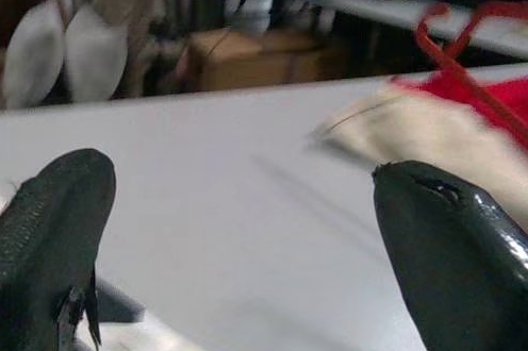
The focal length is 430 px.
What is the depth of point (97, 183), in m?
0.089
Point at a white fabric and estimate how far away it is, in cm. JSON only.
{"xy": [36, 48], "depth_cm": 101.7}
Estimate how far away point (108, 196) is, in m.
0.100
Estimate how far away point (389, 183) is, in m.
0.094
